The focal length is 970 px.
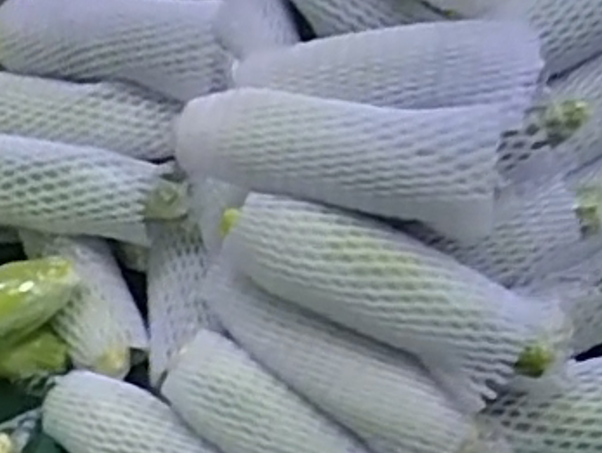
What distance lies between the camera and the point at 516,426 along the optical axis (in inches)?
27.05

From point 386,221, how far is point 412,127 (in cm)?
6.8

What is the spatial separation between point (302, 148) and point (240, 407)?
7.41 inches

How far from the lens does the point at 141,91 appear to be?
2.594ft

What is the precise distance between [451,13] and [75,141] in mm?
311

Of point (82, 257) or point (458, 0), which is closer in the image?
point (458, 0)

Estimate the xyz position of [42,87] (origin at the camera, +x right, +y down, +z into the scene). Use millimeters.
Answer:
(-214, -115, 805)

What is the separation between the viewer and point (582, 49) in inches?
27.80

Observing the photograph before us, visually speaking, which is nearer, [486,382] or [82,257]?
[486,382]

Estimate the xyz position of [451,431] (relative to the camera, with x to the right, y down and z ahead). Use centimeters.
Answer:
(10.2, 13.8, 65.1)

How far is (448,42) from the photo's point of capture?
2.167ft

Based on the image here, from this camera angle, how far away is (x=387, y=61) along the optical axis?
0.670 meters

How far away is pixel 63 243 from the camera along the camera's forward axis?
0.783m

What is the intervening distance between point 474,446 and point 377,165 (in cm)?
20.4

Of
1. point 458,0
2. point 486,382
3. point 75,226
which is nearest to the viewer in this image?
point 486,382

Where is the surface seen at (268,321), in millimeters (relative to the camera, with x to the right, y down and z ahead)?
(-23, 67, 678)

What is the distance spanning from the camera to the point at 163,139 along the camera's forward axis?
784mm

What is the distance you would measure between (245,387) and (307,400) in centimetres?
4.5

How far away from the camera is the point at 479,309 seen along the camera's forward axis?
0.624 metres

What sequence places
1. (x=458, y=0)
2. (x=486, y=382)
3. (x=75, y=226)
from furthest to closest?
(x=75, y=226), (x=458, y=0), (x=486, y=382)

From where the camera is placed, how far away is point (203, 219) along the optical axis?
77.7 cm

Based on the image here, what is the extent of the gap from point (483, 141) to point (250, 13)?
0.248m

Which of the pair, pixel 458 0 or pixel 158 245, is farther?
pixel 158 245
